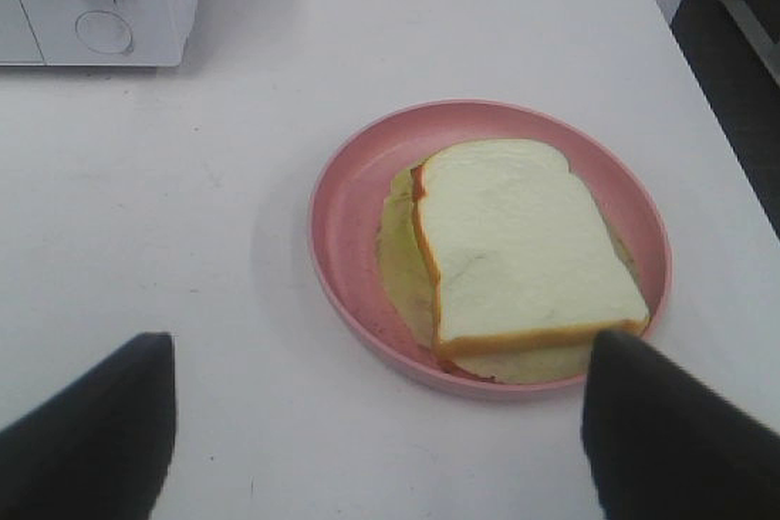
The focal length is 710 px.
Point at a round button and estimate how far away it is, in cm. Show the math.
Location: (104, 33)
Opposite edges: (77, 32), (131, 32)
Span in the image = 131 − 77 = 54 px
True span ≈ 3.5 cm
Depth = focal length × true span ÷ span in the image = 710 × 3.5 ÷ 54 = 46.0 cm
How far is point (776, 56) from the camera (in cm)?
165.7
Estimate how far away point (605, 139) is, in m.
0.508
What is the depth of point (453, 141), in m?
0.481
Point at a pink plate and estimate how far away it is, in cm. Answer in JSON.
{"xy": [353, 186], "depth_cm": 45.1}
